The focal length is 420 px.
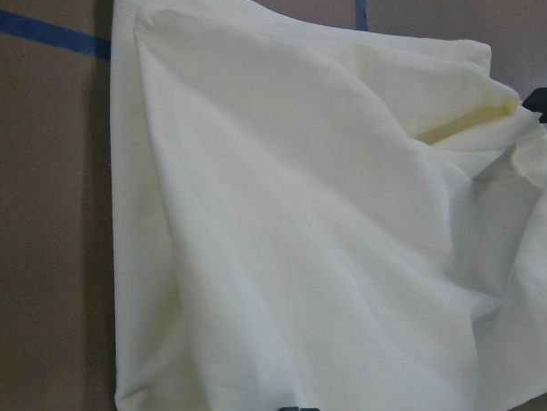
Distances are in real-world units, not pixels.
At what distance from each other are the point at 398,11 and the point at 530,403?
0.307 metres

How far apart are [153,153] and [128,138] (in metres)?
0.019

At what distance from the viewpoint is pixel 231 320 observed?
16.1 centimetres

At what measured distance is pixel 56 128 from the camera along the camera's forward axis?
178 mm

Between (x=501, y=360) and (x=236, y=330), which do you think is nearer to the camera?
(x=236, y=330)

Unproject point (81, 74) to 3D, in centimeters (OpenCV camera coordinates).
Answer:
(-8.6, -5.9, 18.7)

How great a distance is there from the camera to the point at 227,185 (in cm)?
19.5

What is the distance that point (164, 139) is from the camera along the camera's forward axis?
0.592 feet

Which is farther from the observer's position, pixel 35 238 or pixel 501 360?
pixel 501 360

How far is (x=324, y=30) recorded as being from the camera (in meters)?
0.259

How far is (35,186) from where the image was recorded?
0.560 feet

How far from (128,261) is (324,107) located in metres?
0.128

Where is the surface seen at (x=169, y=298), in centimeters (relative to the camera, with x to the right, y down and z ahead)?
(-4.6, 4.1, 18.3)

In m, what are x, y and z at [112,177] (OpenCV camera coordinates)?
(-0.071, -0.012, 0.183)

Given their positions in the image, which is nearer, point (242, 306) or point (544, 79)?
point (242, 306)

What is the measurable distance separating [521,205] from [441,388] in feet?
0.448

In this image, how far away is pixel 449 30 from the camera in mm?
339

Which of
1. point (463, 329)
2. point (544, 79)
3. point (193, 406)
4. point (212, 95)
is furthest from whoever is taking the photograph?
point (544, 79)

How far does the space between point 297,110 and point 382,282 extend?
0.105 m

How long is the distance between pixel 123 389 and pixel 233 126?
0.128 m

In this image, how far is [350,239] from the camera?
230 mm

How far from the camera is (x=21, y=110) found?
172 millimetres

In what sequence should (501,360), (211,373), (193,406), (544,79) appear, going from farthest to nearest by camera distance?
(544,79) → (501,360) → (193,406) → (211,373)
